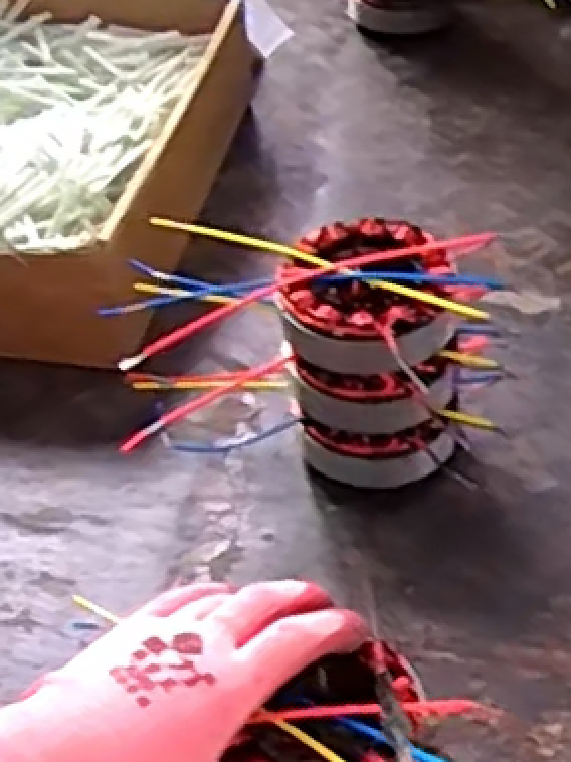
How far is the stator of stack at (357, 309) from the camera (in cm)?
59.4
